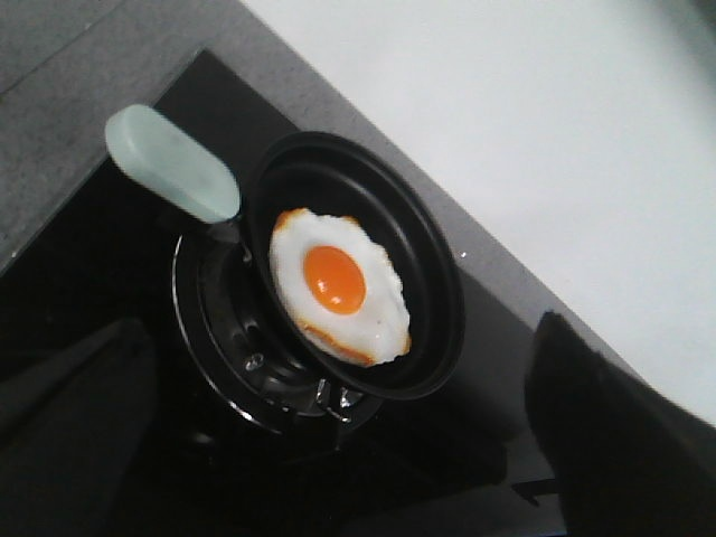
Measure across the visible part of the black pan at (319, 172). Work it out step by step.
Real span ≈ 16.2 cm
Edges: (306, 132), (404, 399)
Span in pixels = sqrt((404 - 306)^2 + (399 - 132)^2) = 284 px
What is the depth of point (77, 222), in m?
0.294
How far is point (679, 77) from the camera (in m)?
0.482
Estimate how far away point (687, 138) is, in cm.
52.1
